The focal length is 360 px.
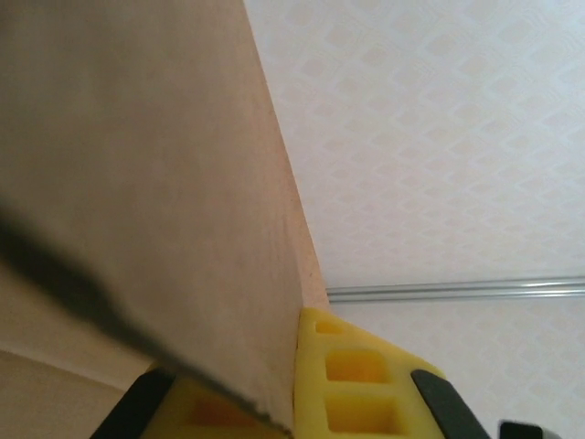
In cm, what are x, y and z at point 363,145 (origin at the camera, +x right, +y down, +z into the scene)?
(10.4, -10.4, 51.9)

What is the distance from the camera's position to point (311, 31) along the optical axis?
39.0 cm

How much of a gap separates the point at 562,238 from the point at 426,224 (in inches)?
9.83

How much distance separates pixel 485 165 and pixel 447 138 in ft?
0.275

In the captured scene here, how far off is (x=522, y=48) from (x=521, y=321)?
63.0 cm

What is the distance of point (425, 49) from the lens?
0.391 metres

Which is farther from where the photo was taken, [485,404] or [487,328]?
[487,328]

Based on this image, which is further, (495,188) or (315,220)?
(315,220)

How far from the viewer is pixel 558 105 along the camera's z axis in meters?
0.426

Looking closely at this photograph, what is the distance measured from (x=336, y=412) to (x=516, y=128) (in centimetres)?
51.5

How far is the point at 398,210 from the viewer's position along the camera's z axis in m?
0.637

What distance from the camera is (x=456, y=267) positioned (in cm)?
78.2

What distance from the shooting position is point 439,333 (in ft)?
2.685

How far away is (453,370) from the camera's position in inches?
30.16

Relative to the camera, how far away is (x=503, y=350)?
75.9cm

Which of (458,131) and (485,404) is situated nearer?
(458,131)

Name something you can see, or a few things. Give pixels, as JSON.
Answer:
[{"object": "cardboard panel", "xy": [137, 183]}]

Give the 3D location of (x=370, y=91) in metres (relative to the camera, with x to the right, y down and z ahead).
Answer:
(0.098, -0.156, 0.442)
